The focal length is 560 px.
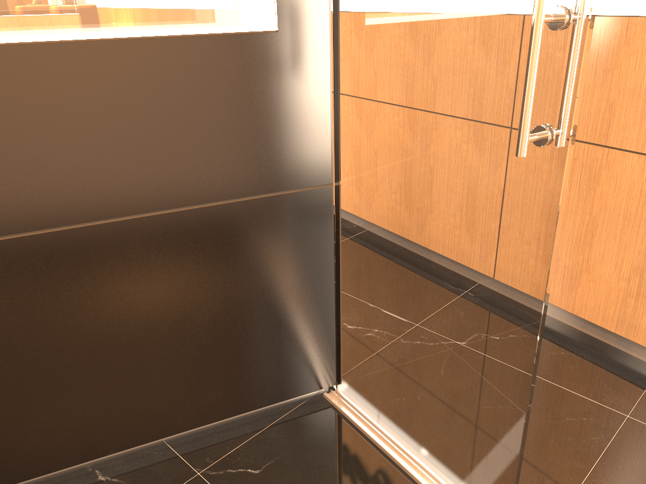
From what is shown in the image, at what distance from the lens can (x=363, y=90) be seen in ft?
5.62

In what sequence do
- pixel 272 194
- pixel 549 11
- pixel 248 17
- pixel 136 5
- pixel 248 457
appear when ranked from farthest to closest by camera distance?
pixel 248 457, pixel 272 194, pixel 248 17, pixel 136 5, pixel 549 11

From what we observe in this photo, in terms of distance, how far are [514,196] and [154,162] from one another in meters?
1.04

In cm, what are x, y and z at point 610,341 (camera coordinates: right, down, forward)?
(136, 47, 265)

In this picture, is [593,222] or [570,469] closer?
[570,469]

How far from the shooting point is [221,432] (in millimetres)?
2172

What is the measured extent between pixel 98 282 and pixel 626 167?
6.87 ft

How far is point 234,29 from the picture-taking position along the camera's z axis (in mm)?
1658

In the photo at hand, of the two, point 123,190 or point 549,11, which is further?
point 123,190

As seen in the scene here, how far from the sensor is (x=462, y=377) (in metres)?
1.67

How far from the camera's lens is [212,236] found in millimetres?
1863

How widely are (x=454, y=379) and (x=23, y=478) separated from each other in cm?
148

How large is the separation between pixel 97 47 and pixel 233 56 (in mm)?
381

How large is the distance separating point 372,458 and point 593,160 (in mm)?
1570

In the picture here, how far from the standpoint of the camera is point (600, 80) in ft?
7.63

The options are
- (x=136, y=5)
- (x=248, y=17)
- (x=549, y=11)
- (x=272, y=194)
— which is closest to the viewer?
(x=549, y=11)

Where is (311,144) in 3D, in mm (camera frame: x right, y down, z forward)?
(-37, -332, 1891)

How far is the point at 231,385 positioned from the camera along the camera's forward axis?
83.3 inches

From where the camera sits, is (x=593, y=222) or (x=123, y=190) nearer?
(x=123, y=190)

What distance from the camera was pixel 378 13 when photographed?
5.16ft

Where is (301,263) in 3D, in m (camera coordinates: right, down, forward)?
(-0.08, 0.08, 2.05)

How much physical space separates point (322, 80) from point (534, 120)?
2.58ft

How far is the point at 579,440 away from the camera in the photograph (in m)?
2.09
